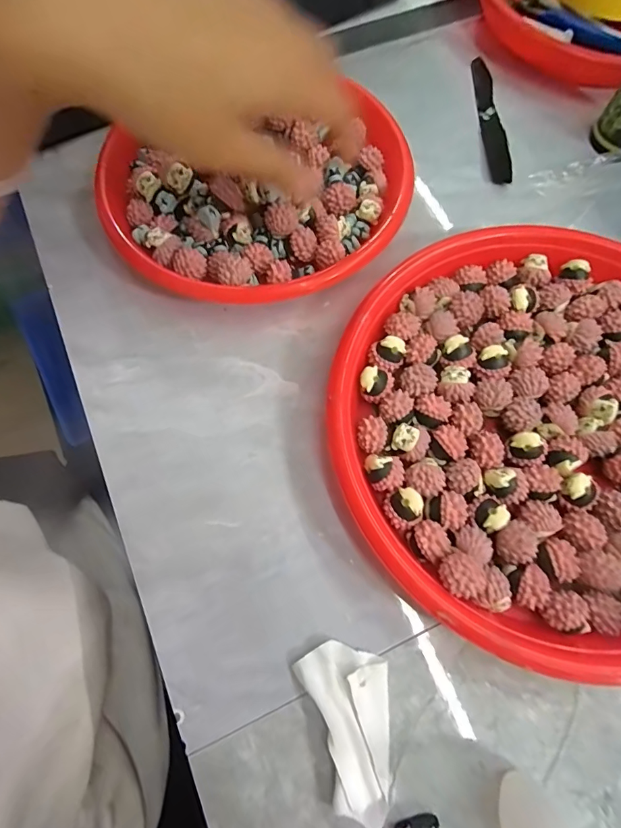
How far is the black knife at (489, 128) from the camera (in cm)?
31.8
